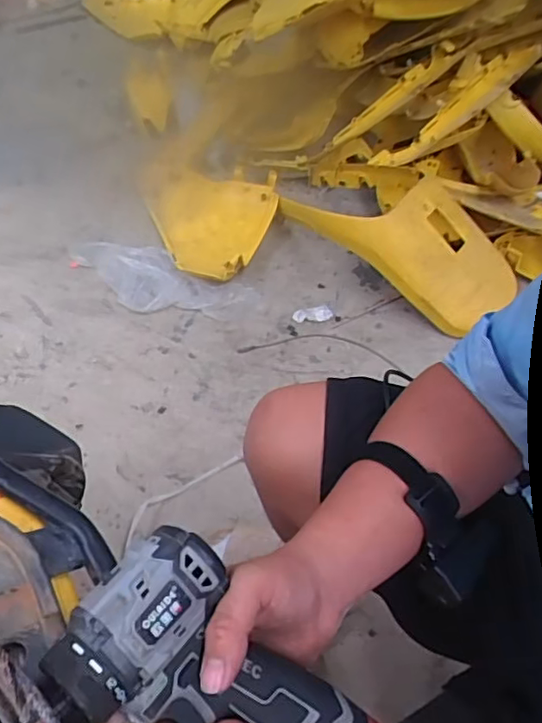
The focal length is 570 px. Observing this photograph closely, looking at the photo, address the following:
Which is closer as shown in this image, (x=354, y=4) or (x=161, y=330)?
(x=161, y=330)

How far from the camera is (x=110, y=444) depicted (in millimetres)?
1113

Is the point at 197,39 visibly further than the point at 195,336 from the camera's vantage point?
Yes

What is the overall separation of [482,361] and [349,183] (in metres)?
1.38

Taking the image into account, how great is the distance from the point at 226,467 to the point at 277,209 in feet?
2.50

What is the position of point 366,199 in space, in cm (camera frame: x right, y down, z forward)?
(28.6, -48.5, 172.0)

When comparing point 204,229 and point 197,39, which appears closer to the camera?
point 204,229

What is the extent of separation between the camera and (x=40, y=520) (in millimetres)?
400

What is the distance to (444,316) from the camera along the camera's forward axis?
1.32m

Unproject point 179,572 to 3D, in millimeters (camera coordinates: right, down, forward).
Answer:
(-51, 118, 321)

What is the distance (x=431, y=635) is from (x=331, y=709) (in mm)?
250

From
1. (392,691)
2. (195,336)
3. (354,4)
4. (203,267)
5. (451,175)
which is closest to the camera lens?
(392,691)

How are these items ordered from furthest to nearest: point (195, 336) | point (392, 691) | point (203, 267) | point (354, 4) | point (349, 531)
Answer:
1. point (354, 4)
2. point (203, 267)
3. point (195, 336)
4. point (392, 691)
5. point (349, 531)

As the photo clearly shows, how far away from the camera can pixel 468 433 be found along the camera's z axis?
438 mm

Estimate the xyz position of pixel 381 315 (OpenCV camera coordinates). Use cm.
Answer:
(26.7, -11.2, 139.2)

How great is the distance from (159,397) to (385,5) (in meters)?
1.34

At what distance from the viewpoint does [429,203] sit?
53.43 inches

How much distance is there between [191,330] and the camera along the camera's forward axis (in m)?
1.32

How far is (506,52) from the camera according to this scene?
1.71 metres

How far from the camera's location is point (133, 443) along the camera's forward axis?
3.683 feet

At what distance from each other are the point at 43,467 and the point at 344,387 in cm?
29.2

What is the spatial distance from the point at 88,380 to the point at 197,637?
954 millimetres

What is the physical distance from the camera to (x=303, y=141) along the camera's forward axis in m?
1.90
